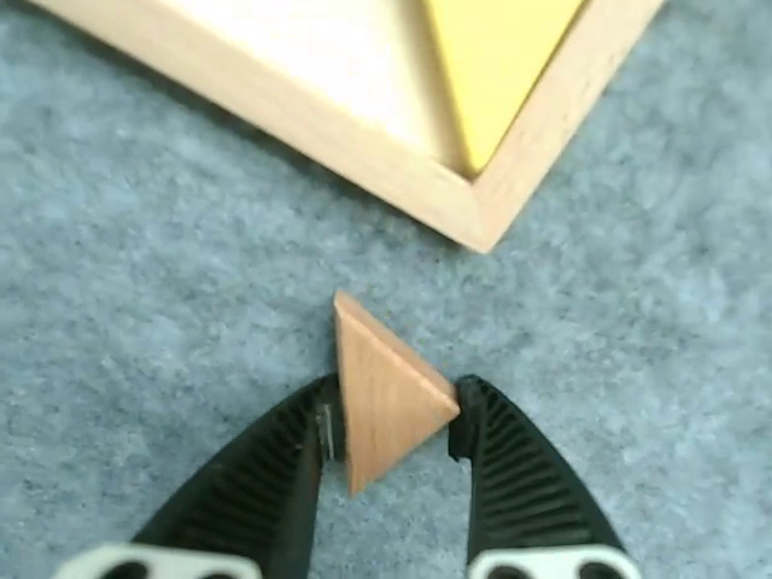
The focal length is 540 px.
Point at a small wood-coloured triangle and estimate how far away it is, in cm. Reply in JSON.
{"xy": [386, 398], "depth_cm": 10.8}
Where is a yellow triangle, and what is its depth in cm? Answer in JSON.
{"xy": [495, 54], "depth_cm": 8.5}
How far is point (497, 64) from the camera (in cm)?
8.6
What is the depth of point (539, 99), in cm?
8.8
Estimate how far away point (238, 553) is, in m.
0.08
